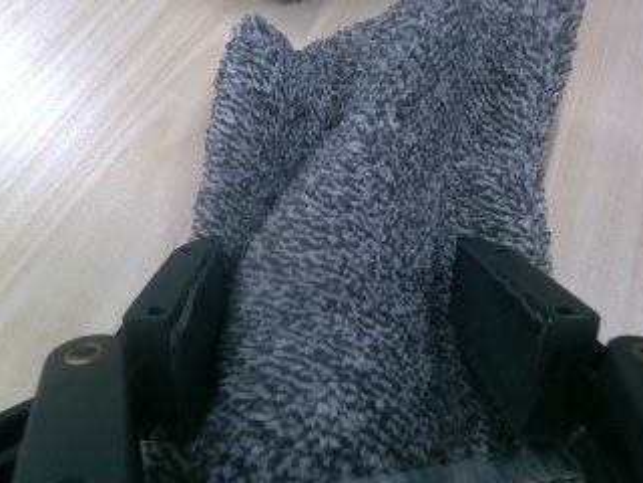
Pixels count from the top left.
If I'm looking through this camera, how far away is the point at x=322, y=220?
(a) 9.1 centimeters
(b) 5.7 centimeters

(a)

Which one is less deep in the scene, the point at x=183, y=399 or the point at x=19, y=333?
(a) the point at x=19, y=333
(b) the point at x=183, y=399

(b)

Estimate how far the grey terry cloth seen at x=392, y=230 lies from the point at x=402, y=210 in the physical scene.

0.6 centimeters

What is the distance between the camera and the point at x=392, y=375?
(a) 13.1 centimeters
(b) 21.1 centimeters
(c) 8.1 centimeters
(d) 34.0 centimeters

(c)

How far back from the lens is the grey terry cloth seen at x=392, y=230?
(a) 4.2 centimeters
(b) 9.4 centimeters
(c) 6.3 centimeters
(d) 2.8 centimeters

(b)

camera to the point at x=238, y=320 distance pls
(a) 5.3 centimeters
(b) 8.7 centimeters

(b)

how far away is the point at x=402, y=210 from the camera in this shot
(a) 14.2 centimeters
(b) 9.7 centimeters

(b)

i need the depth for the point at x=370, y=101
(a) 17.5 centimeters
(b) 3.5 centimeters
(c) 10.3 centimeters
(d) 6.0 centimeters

(c)

